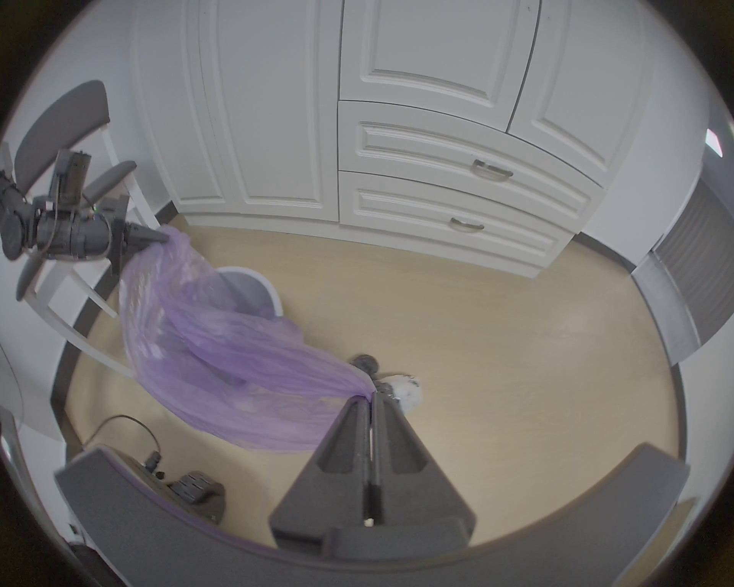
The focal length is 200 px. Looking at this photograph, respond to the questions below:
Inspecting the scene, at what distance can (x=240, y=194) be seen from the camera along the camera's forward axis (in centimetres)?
58.1

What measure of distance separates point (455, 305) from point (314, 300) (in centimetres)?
41.8

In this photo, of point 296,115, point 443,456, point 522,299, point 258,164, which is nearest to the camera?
point 443,456

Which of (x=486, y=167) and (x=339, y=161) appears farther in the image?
(x=339, y=161)

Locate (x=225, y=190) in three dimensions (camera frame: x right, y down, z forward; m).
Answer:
(-0.508, -0.370, 0.568)

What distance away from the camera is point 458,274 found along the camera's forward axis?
0.654 metres

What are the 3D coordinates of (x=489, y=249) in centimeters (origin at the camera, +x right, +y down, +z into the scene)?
(41.9, -15.2, 60.9)

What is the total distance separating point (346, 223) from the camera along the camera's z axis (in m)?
0.634

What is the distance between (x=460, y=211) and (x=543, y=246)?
34.5cm

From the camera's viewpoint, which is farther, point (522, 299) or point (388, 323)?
point (522, 299)

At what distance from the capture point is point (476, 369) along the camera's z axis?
456mm

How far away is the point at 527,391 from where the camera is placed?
41.8 cm

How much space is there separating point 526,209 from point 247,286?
0.723 m

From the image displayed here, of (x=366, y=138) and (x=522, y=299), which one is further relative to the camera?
(x=522, y=299)

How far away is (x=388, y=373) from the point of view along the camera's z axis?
442mm

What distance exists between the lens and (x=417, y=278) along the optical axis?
629mm

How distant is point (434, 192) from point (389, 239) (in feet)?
0.735

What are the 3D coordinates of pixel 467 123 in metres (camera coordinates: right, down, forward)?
(0.227, -0.387, 0.334)

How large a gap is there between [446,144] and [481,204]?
19.9cm

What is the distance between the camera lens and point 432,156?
0.416m

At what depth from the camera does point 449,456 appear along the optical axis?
0.334 m

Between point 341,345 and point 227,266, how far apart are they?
50.1 cm

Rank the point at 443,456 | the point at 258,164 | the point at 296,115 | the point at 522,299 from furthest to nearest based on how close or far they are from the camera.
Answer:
1. the point at 522,299
2. the point at 258,164
3. the point at 296,115
4. the point at 443,456
